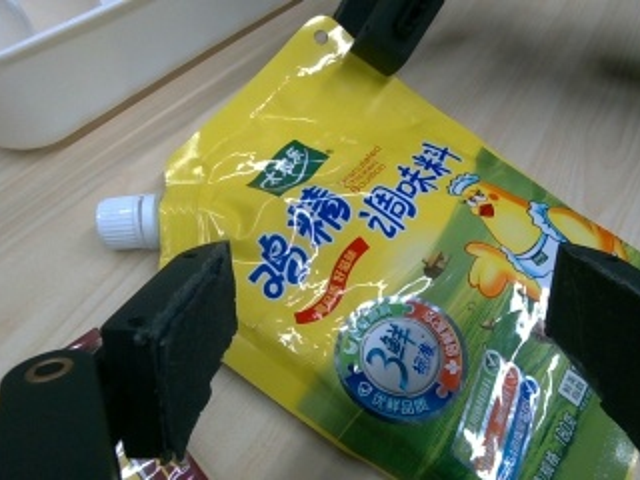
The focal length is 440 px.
* **est. distance point (373, 227) to point (621, 375) (centimetres):** 10.4
* **camera depth of the white cap at (129, 223) (centimetres):** 16.3
* **farther from viewpoint point (35, 341) vs point (281, 99):** point (281, 99)
* **the pouch at (401, 249) z-depth (centimetres):** 16.0
* **point (405, 103) depth estimate (centimetres):** 20.8
* **the white cap at (129, 223)–the pouch at (401, 249) distance (centimetres):** 10.0
